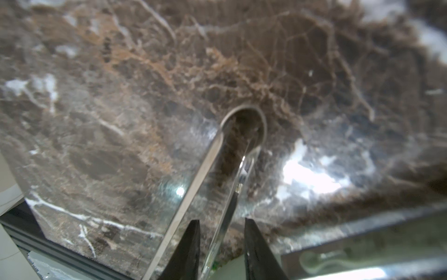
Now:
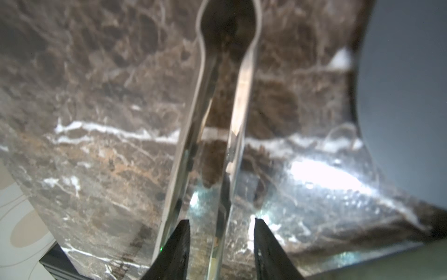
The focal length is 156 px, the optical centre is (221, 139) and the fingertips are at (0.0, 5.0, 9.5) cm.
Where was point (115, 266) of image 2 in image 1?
[92, 227]
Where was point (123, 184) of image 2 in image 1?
[121, 86]
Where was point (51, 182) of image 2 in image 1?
[16, 88]
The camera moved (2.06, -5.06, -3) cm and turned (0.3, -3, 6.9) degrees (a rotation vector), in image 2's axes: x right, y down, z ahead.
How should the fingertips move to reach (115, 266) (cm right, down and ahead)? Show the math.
Match in image 1: (92, 227)
Lens distortion: small, but non-square pixels can throw off triangulation
Estimated depth ≈ 20.3 cm
Right of the camera ≈ -13.9 cm
Down from the camera ≈ 15.4 cm
Offset = (right, down, depth) - fingertips = (-13.9, 15.4, 20.3) - (0.0, 5.0, 9.5) = (-13.9, 10.4, 10.8) cm
Is that point where the fingertips would close? no
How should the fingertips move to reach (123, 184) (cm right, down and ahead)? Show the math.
Match in image 1: (121, 86)
Lens distortion: small
Corrected for the turn = (121, 86) rotated by (-0.3, 3, -6.9) degrees = (127, 100)
Parallax in y = 100 - 184 = -84 px
Pixels from centre = 100 - 139 = -39 px
Depth = (focal length × move down - pixels from centre × move ahead) / parallax = (156 × (-5.06) - (-39) × (-3)) / (-84) = (-789.36 - 117) / (-84) = -906.36 / (-84) = 10.8 cm
Right of the camera ≈ -6.8 cm
Down from the camera ≈ 2.9 cm
Offset = (right, down, depth) - fingertips = (-6.8, 2.9, 10.8) - (0.0, 5.0, 9.5) = (-6.8, -2.1, 1.3) cm
Is that point where the fingertips would close? no
